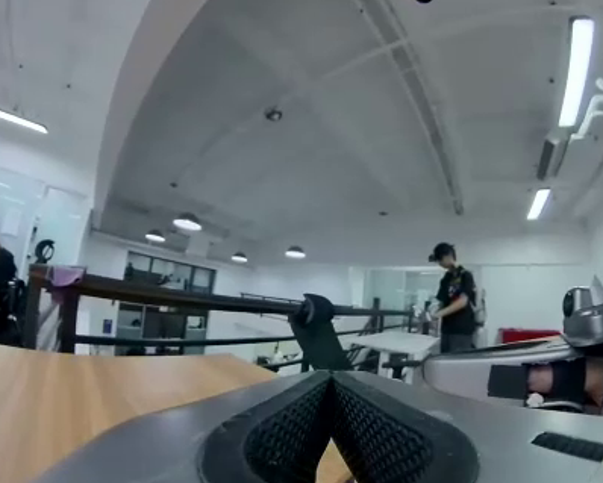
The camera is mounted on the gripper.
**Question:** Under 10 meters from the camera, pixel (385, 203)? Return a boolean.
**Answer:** true

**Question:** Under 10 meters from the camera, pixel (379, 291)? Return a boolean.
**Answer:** true

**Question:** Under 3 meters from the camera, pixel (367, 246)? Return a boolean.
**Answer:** false

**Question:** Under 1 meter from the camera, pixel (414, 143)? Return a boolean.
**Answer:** false

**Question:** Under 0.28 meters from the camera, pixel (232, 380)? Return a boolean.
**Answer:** false

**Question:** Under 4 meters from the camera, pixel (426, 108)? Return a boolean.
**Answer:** true

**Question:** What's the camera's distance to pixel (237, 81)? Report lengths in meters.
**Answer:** 2.47

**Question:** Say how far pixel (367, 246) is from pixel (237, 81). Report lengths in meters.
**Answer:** 4.47

